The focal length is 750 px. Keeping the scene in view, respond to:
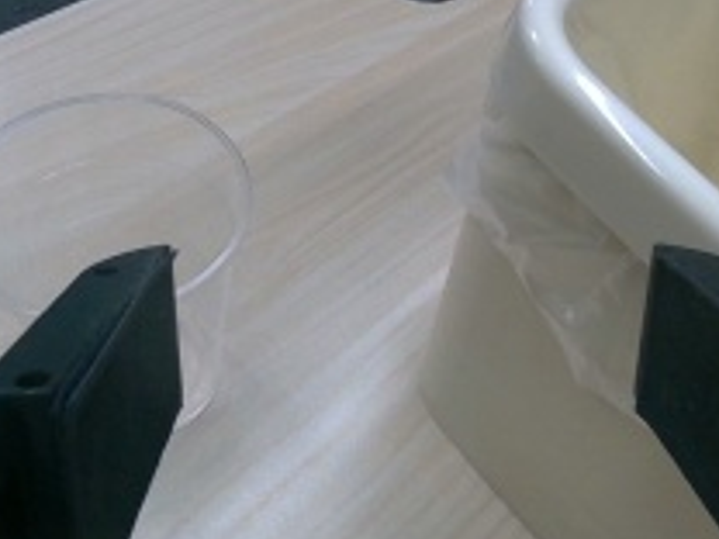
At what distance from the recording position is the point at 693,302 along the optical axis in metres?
0.087

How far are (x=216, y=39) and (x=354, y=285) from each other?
0.487 feet

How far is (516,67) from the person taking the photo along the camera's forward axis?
0.138 m

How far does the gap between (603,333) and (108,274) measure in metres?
0.094

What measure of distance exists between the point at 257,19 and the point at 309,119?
7.1 cm

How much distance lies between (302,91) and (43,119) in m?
0.165

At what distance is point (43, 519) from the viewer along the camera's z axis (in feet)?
0.227

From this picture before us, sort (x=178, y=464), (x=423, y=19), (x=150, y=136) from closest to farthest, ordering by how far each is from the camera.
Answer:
(x=150, y=136) → (x=178, y=464) → (x=423, y=19)

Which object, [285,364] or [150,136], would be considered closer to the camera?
[150,136]

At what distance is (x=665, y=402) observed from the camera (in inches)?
3.75

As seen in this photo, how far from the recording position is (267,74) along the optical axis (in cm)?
34.3

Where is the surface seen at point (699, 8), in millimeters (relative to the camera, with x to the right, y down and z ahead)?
(98, -75, 213)

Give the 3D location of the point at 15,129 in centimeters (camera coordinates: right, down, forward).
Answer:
(-8.6, -3.5, 18.6)

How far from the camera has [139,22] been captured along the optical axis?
1.158 feet

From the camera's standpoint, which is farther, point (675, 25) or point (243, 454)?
point (243, 454)

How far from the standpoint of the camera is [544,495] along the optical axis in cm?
22.1

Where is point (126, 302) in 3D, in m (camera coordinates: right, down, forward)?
(-0.026, 0.004, 0.083)

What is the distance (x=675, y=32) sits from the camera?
21.3 cm

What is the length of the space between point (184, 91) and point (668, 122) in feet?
0.657

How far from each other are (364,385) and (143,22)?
21.0 centimetres

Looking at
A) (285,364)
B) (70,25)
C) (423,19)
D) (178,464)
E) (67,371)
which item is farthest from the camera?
(423,19)

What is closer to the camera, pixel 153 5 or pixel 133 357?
pixel 133 357

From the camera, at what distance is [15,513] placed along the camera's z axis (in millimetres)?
69
